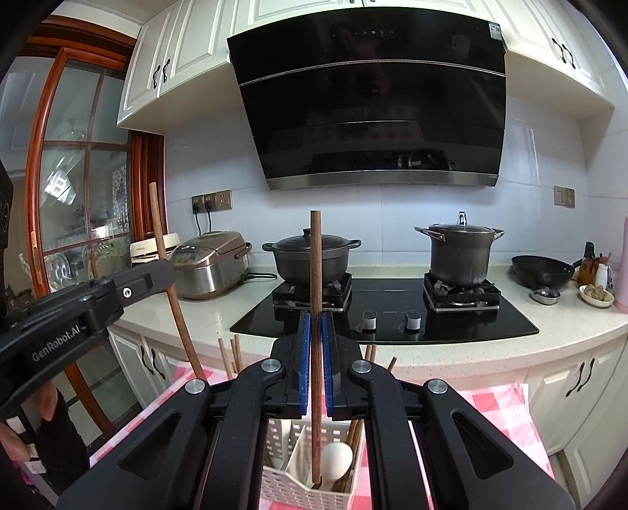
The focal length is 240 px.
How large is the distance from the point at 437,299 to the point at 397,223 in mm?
423

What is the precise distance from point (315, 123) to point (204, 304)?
2.364 feet

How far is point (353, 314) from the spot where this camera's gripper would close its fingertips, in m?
0.53

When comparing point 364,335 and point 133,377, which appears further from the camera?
point 133,377

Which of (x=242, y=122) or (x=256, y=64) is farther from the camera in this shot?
(x=242, y=122)

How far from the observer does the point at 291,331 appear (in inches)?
22.47

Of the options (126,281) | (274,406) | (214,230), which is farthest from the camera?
(214,230)

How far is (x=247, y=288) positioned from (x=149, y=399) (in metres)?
0.76

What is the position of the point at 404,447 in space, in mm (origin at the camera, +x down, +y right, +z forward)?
(47, 22, 44)

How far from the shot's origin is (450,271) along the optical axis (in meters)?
0.59

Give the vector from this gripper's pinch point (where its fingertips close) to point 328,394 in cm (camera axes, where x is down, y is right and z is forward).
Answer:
(0.8, 0.3, -5.8)

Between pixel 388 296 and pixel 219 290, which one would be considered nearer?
pixel 388 296

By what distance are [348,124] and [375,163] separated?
6.56 inches

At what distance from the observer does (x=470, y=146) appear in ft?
2.12

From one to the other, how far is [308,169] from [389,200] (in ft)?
1.12

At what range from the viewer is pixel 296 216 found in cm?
102.7

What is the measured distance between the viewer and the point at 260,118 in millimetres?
725

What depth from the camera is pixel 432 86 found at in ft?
1.79

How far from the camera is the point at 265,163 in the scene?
85.2 cm

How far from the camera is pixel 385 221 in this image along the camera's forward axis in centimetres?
93.9

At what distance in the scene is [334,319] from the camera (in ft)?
2.02

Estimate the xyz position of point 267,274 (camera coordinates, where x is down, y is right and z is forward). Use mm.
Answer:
(66, -213, 1055)

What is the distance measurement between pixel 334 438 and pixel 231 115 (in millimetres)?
1264

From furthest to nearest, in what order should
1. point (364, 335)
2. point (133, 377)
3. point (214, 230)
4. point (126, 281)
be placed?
point (214, 230) > point (133, 377) > point (364, 335) > point (126, 281)

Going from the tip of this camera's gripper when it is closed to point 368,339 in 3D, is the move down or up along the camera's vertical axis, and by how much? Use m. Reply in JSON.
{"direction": "down", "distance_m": 0.140}

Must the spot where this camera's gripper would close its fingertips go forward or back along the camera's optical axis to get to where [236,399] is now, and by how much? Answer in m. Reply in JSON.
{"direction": "back", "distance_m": 0.068}

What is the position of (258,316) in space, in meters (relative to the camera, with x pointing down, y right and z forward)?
(0.159, -0.160, 0.657)
